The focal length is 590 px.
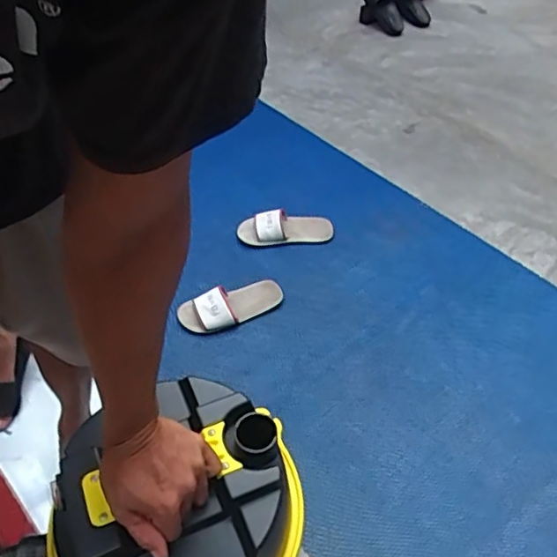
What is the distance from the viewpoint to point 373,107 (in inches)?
76.52

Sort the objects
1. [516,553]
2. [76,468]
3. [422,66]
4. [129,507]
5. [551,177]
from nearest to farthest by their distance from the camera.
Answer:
[129,507] → [76,468] → [516,553] → [551,177] → [422,66]

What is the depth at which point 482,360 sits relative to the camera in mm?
1396

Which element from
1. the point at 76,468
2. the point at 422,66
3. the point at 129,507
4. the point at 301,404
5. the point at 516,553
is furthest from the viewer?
the point at 422,66

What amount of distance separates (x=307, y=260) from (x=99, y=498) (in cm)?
103.0

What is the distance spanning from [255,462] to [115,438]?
15.6 centimetres

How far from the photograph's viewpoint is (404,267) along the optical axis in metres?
1.569

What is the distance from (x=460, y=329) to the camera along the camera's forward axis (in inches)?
56.99

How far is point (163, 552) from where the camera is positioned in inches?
23.06

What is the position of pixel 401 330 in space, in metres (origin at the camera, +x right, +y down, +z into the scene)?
(0.301, 0.129, 1.452)

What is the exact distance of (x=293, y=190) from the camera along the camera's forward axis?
166.5 centimetres

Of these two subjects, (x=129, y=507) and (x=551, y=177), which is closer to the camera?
(x=129, y=507)

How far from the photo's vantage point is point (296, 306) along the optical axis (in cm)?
147.3

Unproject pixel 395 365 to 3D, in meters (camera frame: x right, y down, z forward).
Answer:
(0.273, 0.203, 1.383)

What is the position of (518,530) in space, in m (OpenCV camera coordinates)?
(0.467, 0.489, 1.152)

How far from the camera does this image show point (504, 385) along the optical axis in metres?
1.355

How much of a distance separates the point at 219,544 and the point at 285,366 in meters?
0.739

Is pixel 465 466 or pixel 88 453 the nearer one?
pixel 88 453

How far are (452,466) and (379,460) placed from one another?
153 millimetres

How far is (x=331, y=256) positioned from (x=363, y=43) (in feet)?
3.161

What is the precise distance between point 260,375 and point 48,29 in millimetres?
1089

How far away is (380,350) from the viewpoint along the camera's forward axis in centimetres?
140.5

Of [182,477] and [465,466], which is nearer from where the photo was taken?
[182,477]
